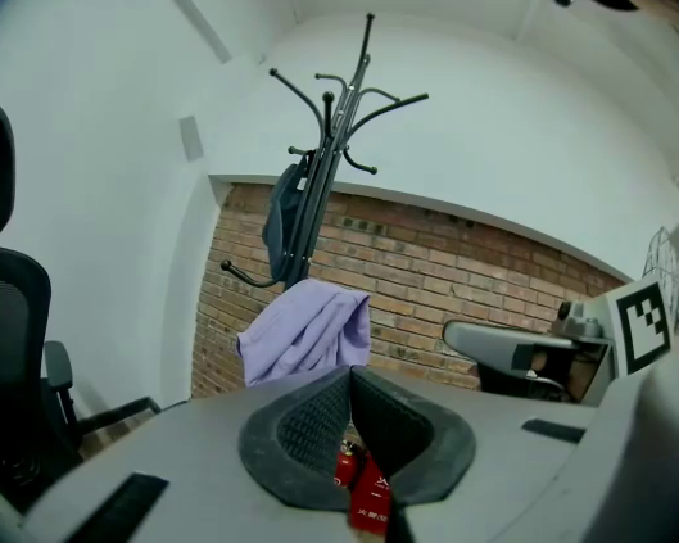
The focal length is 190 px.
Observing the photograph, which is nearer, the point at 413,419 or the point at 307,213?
the point at 413,419

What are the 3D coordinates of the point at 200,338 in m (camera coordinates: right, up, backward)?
(-0.774, -0.370, -0.918)

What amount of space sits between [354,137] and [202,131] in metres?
0.76

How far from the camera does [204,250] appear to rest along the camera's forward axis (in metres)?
0.94

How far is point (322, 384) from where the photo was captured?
8.2cm

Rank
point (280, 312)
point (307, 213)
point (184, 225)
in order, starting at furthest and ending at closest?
point (184, 225) → point (307, 213) → point (280, 312)

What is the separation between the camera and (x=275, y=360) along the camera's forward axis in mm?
275

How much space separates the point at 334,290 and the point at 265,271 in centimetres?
65.5

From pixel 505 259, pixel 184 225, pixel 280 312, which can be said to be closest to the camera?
pixel 280 312

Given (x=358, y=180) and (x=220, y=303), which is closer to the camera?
(x=358, y=180)

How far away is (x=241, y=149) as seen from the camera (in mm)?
796

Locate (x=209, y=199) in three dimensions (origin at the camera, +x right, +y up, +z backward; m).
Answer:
(-0.697, 0.388, -0.900)

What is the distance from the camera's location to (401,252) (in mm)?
748

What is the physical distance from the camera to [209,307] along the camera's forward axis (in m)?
0.92

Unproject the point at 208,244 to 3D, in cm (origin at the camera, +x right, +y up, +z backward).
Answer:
(-72.5, 15.1, -95.6)

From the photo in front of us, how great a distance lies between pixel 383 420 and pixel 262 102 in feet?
4.26

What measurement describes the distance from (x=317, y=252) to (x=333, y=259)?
0.08 meters

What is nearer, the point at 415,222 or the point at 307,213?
the point at 307,213

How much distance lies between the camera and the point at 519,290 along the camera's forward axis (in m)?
0.62

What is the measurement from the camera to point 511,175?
53.9 centimetres

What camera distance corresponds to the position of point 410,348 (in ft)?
2.30

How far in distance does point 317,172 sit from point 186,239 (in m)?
0.86

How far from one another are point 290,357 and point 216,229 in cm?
99.3
